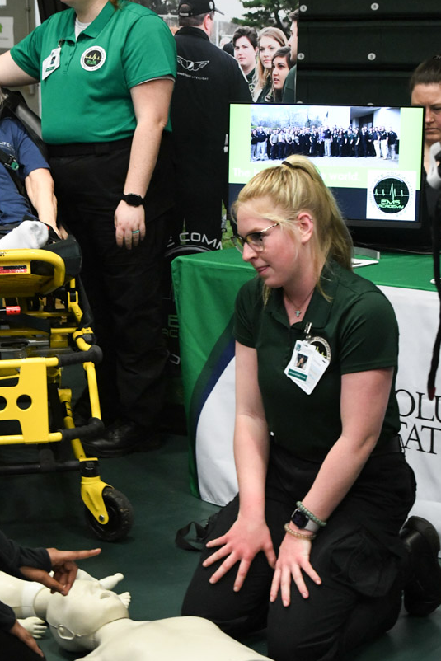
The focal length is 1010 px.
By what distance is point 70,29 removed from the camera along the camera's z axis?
3.55m

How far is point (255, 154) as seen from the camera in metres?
3.20

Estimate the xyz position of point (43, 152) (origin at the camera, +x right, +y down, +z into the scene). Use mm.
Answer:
(-625, -626, 3570)

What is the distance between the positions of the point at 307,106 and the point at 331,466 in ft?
4.41

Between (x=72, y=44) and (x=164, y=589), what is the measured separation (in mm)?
1918

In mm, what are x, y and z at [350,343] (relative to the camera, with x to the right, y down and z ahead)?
(281, 28, 2180)

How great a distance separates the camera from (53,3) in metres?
4.21

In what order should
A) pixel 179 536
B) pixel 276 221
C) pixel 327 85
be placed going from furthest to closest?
pixel 327 85 → pixel 179 536 → pixel 276 221

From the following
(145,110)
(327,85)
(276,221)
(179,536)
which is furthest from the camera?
(327,85)

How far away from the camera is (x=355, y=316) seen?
2.20 metres

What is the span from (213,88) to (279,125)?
2.90 feet

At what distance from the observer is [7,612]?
5.95 feet

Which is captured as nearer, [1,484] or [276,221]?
[276,221]

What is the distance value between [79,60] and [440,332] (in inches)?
91.4

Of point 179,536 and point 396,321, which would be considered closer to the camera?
point 396,321

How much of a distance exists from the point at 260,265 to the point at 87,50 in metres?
1.55

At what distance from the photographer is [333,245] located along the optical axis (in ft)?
7.62

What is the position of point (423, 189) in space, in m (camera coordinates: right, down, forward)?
(0.62, -0.43, 3.09)

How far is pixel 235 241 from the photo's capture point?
3554 mm

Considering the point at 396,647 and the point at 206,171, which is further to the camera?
the point at 206,171

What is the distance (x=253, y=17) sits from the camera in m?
3.99

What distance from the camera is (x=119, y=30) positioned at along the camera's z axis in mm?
3413

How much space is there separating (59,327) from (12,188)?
0.60 meters
